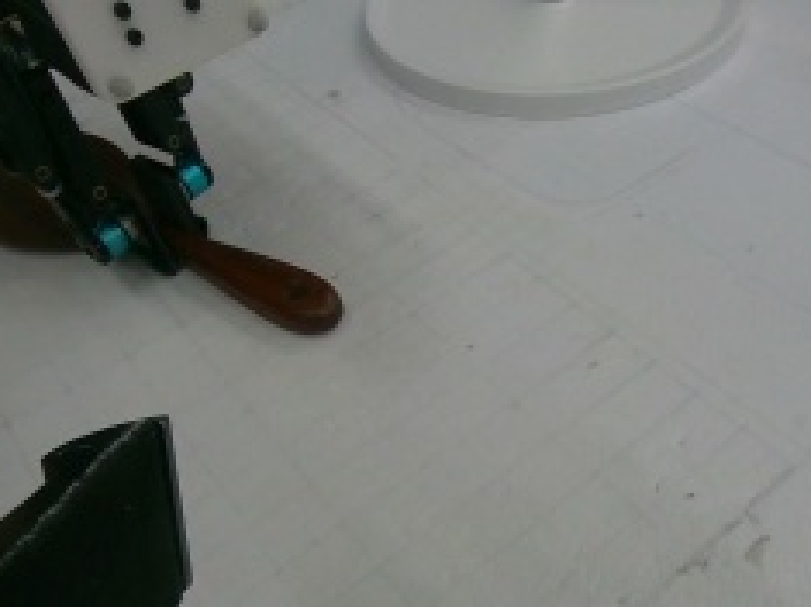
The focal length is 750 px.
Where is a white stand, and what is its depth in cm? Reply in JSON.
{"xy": [533, 60], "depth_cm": 37.2}
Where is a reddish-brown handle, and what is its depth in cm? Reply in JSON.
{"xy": [288, 294], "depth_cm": 28.5}
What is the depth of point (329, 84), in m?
0.40
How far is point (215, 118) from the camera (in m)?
0.38
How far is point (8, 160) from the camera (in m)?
0.26
